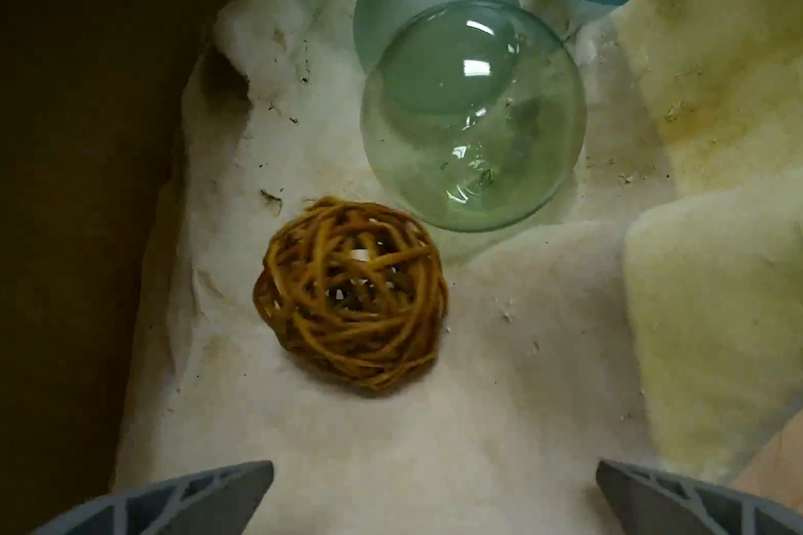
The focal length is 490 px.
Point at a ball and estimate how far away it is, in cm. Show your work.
Pixel: (471, 104)
Endpoints: (385, 49), (562, 180)
Apparent size = sqrt((562 - 385)**2 + (180 - 49)**2) = 220 px
Actual size ~ 9.8 cm
Distance = focal length * actual size / apparent size = 490 * 9.8 / 220 = 21.8 cm
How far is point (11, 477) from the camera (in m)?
0.226
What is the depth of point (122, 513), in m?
0.076
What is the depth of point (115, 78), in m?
0.304
